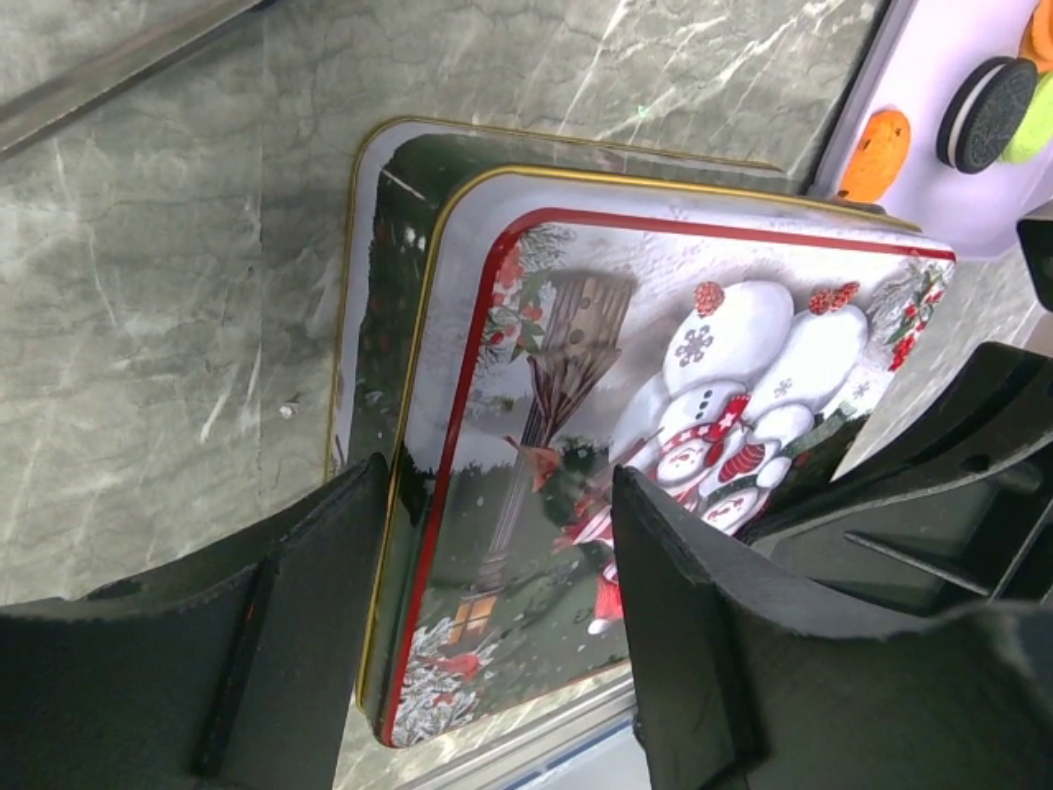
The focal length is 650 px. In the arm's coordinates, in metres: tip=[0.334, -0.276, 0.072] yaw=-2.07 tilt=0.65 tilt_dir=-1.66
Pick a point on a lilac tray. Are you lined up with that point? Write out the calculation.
Lilac tray: at (930, 41)
Spot straight below the gripper: (498, 475)
Offset right in the image: about 0.222 m
Offset up in the image: about 0.069 m
Image right, in the arm's axes = (cos(yaw), sin(yaw)) = (cos(-2.07), sin(-2.07)) = (-0.479, -0.878)
Image up, in the arm's axes = (-sin(yaw), cos(yaw)) = (0.878, -0.479)
Move = offset right * image right + offset up * image up = 0.222 * (-0.479, -0.878) + 0.069 * (0.878, -0.479) = (-0.046, -0.228) m
New position = tip + move = (0.334, -0.276) + (-0.046, -0.228) = (0.288, -0.504) m
Distance to move = sqrt((-0.046)^2 + (-0.228)^2) = 0.233 m
Lined up (within 0.02 m)? 0.233 >= 0.02, so no
